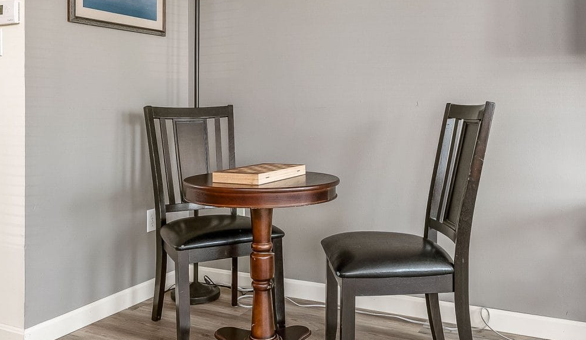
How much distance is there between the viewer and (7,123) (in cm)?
226

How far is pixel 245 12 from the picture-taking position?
2999mm

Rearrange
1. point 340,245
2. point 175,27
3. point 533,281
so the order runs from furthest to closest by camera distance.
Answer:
point 175,27 > point 533,281 > point 340,245

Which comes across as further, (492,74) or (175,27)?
(175,27)

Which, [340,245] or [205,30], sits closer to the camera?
[340,245]

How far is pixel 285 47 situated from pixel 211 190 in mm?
1316

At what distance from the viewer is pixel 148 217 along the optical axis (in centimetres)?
294

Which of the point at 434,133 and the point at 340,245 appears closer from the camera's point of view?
the point at 340,245

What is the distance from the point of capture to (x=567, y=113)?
2.36 metres

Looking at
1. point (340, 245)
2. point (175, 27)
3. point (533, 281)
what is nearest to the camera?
point (340, 245)

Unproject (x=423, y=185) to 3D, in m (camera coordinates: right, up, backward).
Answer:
(0.61, -0.07, -2.63)

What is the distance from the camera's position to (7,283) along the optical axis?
7.54ft

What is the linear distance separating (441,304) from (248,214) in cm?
113

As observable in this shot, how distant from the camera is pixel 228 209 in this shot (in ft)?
10.4

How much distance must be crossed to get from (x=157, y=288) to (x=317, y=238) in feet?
2.76

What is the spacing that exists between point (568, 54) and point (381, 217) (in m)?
1.08

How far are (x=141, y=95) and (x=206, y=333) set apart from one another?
1238 mm

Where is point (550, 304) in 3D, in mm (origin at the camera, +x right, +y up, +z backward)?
(1111, -583, -2435)

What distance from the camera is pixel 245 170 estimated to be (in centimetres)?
204

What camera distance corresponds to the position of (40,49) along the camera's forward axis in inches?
89.8

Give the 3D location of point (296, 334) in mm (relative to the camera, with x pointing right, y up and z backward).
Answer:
(15, -665, -2244)

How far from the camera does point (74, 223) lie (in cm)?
250

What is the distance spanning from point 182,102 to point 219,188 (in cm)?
148
